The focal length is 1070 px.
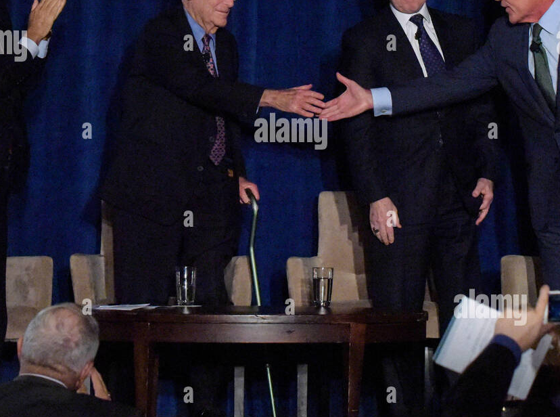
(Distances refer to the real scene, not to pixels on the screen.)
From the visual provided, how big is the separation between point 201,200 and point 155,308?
0.53 m

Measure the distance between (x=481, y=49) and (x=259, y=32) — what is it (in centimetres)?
126

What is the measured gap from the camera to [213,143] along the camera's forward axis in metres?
3.90

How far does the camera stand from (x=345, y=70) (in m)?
3.97

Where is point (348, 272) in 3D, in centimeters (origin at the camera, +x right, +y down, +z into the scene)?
(29, 27, 450)

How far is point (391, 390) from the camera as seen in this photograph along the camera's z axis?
160 inches

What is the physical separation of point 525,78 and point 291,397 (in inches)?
75.1

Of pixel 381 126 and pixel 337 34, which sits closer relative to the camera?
pixel 381 126

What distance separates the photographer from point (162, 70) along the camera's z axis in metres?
3.80

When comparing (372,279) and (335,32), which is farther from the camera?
(335,32)

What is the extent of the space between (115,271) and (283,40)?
4.54 feet

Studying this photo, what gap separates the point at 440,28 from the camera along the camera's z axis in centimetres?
395

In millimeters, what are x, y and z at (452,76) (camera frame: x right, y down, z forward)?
(601, -459, 3710)

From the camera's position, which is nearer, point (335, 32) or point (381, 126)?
point (381, 126)

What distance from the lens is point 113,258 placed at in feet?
14.0

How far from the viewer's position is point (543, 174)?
3439 mm

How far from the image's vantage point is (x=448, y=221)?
3812 millimetres

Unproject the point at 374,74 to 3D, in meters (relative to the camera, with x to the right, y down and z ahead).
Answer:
(0.34, -0.49, 3.89)

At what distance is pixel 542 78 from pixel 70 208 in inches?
88.0

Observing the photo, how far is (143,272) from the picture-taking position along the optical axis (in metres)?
3.79

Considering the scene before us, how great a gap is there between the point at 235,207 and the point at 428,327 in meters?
0.86
